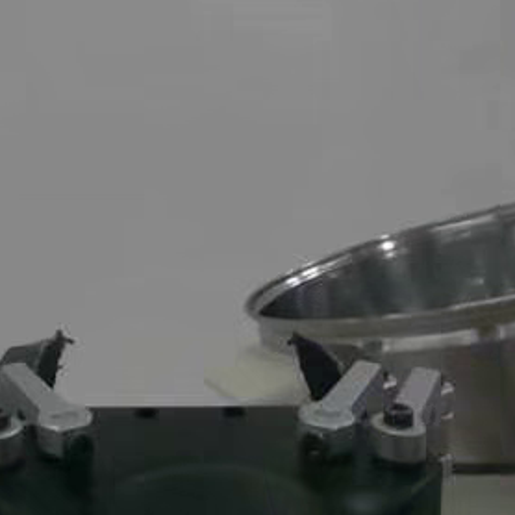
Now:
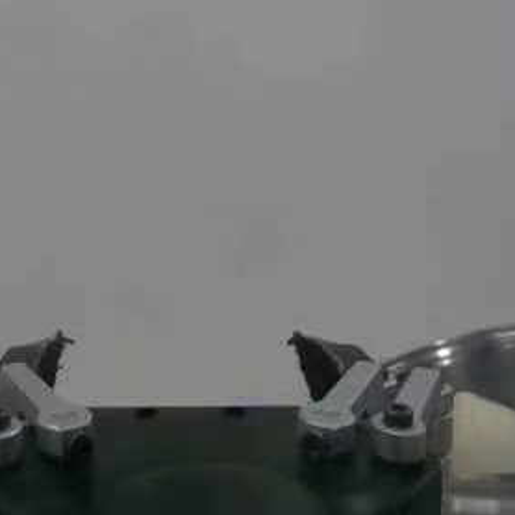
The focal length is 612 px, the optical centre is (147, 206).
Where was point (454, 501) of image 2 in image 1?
[384, 341]
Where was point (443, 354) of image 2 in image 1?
[388, 247]
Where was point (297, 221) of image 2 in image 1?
[253, 134]
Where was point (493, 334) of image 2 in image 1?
[433, 228]
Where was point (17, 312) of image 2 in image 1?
out of view
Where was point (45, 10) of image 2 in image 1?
out of view
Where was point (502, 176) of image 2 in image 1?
[451, 92]
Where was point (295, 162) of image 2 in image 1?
[251, 76]
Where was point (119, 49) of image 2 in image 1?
out of view
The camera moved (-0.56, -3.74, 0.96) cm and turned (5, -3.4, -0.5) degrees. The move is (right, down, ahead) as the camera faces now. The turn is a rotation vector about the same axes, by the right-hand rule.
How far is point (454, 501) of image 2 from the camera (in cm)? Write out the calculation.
Match in image 1: (384, 341)
Lens distortion: small
Corrected for the turn = (384, 341) rotated by (-5, 3.4, 0.5) degrees = (432, 405)
Disparity in y = 405 - 501 = -96 px
Pixels from centre = 405 - 206 = 199 px
Depth = (focal length × move down - pixels from centre × move ahead) / disparity = (612 × (-3.74) - 199 × 0.96) / (-96) = (-2288.88 - 191.04) / (-96) = -2479.92 / (-96) = 25.8 cm
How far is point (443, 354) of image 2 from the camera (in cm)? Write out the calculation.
Match in image 1: (388, 247)
Lens distortion: small
Corrected for the turn = (388, 247) rotated by (-5, 3.4, 0.5) degrees = (433, 305)
Disparity in y = 305 - 354 = -49 px
Pixels from centre = 305 - 206 = 99 px
Depth = (focal length × move down - pixels from centre × move ahead) / disparity = (612 × (-3.74) - 99 × 0.96) / (-49) = (-2288.88 - 95.04) / (-49) = -2383.92 / (-49) = 48.7 cm
